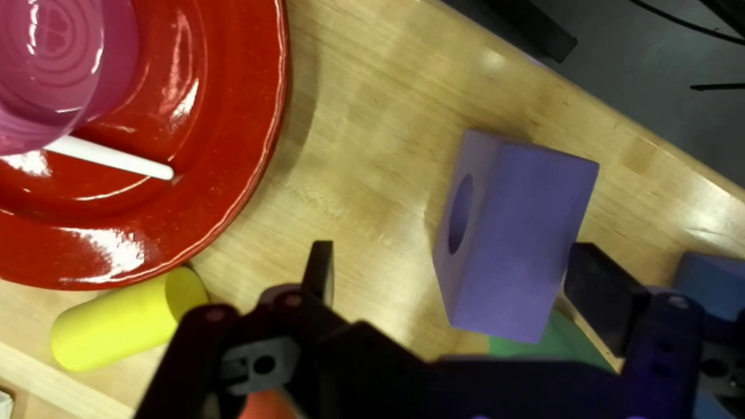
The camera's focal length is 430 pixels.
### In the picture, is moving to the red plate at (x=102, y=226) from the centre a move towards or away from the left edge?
Towards

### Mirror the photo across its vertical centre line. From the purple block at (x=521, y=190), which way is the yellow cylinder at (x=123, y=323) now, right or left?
Right

